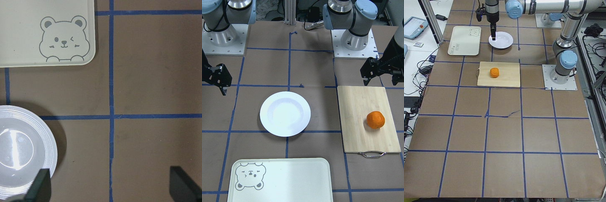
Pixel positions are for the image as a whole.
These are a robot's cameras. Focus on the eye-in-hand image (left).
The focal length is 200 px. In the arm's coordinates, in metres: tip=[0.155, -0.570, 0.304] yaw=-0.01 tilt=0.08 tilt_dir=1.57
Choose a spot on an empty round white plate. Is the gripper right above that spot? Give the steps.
Empty round white plate: at (8, 151)
Where the gripper would land: (100, 120)
Offset right in the image ≈ -0.222 m
Offset up in the image ≈ -0.068 m
Image right, in the arm's axes = (cos(yaw), sin(yaw)) = (cos(-0.01), sin(-0.01)) = (1.000, -0.010)
Image up, in the arm's axes = (-sin(yaw), cos(yaw)) = (0.010, 1.000)
Move = offset right * image right + offset up * image up = -0.222 * (1.000, -0.010) + (-0.068) * (0.010, 1.000) = (-0.223, -0.066) m
Goal = tip + move = (0.155, -0.570) + (-0.223, -0.066) = (-0.068, -0.636) m
Length of the move = sqrt((-0.223)^2 + (-0.066)^2) = 0.233 m
Lined up (within 0.02 m)? 0.233 >= 0.02, so no
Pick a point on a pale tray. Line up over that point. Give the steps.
Pale tray: at (22, 34)
Where the gripper would land: (100, 120)
Offset right in the image ≈ -0.172 m
Offset up in the image ≈ 0.204 m
Image right, in the arm's axes = (cos(yaw), sin(yaw)) = (cos(-0.01), sin(-0.01)) = (1.000, -0.010)
Image up, in the arm's axes = (-sin(yaw), cos(yaw)) = (0.010, 1.000)
Move = offset right * image right + offset up * image up = -0.172 * (1.000, -0.010) + 0.204 * (0.010, 1.000) = (-0.170, 0.206) m
Goal = tip + move = (0.155, -0.570) + (-0.170, 0.206) = (-0.015, -0.364) m
Length of the move = sqrt((-0.170)^2 + 0.206^2) = 0.267 m
Lined up before the move (within 0.02 m)? 0.267 >= 0.02, so no
